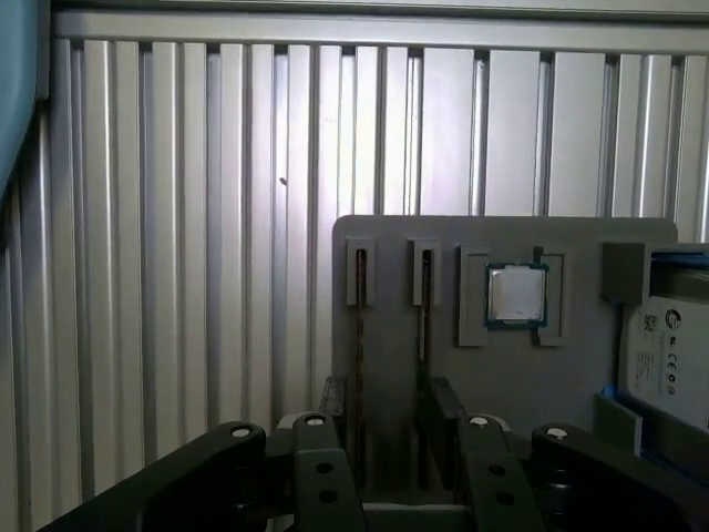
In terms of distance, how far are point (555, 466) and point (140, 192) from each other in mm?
254

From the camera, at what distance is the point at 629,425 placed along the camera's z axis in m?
0.234

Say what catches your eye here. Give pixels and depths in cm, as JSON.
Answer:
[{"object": "hard drive", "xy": [669, 355], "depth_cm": 21.9}, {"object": "grey fixture", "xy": [554, 376], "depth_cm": 26.3}, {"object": "square silver processor chip", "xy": [517, 296], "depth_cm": 24.8}]

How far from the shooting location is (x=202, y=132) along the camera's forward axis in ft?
0.847

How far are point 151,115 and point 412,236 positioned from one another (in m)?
0.170

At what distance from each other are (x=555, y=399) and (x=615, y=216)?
0.384 ft

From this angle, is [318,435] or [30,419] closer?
[318,435]

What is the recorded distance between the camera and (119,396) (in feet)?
0.884

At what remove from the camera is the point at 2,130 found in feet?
0.738

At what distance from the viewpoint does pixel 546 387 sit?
0.264m

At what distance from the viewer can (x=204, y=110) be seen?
0.257m

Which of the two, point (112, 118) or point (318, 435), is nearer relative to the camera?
point (318, 435)

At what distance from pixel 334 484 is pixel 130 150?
0.245 m

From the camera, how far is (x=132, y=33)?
0.826ft

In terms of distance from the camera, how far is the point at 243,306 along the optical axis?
10.48 inches

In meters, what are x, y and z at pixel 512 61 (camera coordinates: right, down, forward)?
(0.093, -0.124, 0.258)

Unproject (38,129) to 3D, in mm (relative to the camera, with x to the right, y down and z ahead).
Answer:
(-187, -84, 255)
